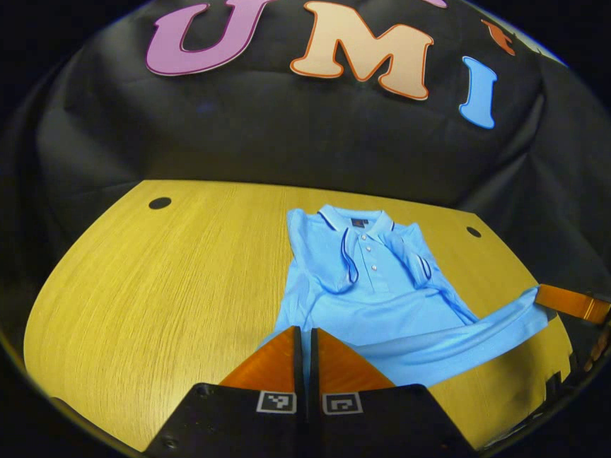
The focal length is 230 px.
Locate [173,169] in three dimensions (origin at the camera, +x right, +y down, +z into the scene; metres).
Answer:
(-0.328, -0.172, 0.479)

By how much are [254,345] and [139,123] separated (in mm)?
573

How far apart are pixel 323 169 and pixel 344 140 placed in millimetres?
93

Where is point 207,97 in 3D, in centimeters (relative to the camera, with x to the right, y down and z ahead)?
(-20.9, -32.2, 37.4)

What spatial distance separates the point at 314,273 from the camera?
0.297 meters

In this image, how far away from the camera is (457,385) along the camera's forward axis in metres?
0.165

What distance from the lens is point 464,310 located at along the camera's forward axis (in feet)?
0.852

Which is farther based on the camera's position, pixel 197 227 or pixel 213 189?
pixel 213 189

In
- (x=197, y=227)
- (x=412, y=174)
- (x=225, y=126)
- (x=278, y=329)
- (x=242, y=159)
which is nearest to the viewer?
(x=278, y=329)

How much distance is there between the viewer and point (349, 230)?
1.297 feet

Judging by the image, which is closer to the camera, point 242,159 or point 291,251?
point 291,251

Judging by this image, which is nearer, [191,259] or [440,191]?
[191,259]

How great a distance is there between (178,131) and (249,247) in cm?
36.0

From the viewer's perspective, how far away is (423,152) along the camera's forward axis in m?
0.493

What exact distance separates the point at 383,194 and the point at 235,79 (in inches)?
19.01

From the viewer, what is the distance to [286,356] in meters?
0.100

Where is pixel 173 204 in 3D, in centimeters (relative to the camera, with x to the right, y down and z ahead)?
(-27.6, -6.1, 41.5)

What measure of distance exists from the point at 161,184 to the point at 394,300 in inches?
22.79

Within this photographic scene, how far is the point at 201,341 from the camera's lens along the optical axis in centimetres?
20.1

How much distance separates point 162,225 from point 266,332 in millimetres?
290

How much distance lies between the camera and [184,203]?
42.6 centimetres

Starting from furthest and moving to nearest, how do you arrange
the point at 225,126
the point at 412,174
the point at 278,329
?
the point at 412,174 → the point at 225,126 → the point at 278,329

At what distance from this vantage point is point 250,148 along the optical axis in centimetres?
46.9
